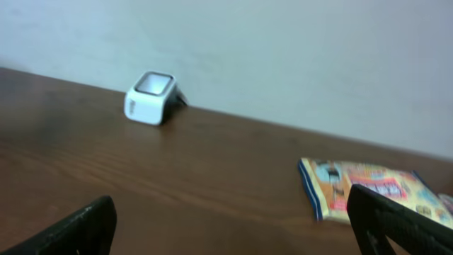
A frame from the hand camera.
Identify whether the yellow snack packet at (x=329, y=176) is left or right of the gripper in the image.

Right.

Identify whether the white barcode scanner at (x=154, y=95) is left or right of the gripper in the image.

Left.

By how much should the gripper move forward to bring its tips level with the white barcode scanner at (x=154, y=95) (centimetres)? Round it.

Around 40 cm.

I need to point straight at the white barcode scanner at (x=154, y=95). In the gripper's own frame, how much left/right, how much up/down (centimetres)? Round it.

Left 15 cm and down 7 cm.

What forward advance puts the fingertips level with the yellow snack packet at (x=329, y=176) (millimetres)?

Around 241 mm.

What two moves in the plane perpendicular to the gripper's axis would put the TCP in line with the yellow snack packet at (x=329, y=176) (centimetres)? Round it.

Right 17 cm and down 16 cm.

